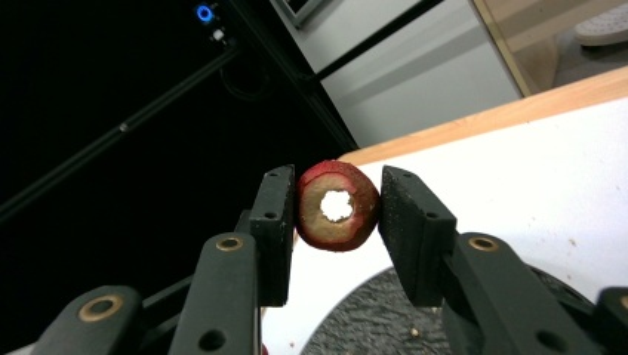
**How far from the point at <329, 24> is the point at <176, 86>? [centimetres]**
83.6

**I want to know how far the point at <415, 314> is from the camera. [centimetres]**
22.8

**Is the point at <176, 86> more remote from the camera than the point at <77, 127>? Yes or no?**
Yes

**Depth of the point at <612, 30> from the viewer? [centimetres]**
153.5

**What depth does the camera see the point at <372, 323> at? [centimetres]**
24.6

